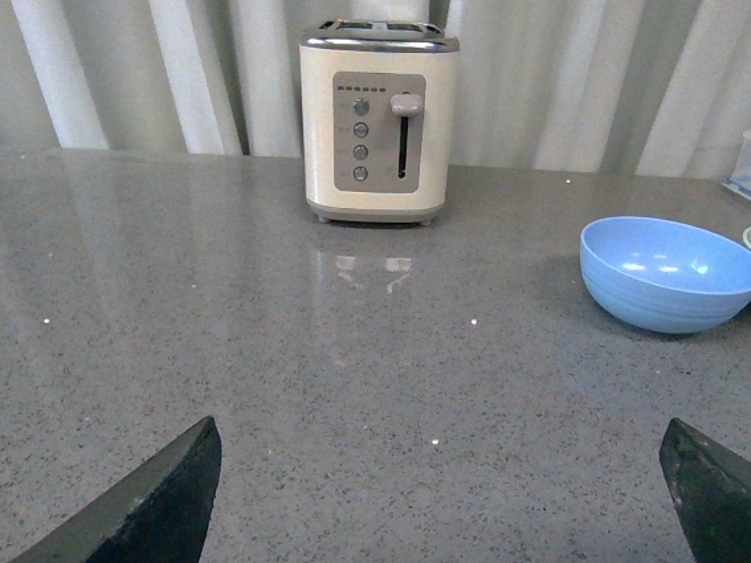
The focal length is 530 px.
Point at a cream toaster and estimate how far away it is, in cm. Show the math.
Location: (379, 80)
Opposite edges: (304, 119), (452, 123)
Size in pixels = sqrt((452 - 304)^2 + (123 - 119)^2) = 148 px
Physical size: about 14.2 cm
Depth = focal length * physical size / size in pixels = 530 * 14.2 / 148 = 50.9 cm
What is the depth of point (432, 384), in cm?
34.8
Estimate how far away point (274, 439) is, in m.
0.300
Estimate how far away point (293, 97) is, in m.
0.741
